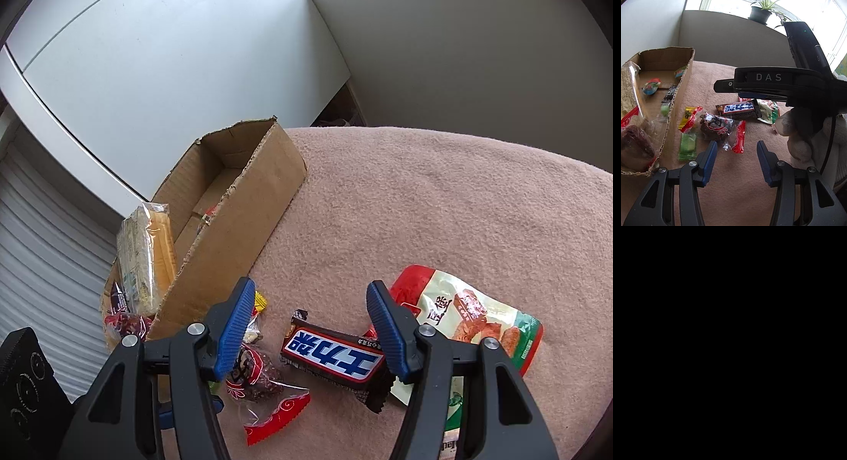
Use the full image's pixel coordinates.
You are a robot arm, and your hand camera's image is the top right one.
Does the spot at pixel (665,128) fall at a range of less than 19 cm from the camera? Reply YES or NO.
YES

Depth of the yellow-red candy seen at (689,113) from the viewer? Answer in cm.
That's 15.6 cm.

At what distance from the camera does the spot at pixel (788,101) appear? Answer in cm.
9.5 cm, roughly.

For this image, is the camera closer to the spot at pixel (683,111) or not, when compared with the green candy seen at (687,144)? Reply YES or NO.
NO

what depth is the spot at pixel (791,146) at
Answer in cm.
Roughly 11.2 cm from the viewpoint.

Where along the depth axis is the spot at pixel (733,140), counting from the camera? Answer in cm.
Close to 13.9 cm.

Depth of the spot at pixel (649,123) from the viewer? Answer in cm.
Maybe 11.7 cm.

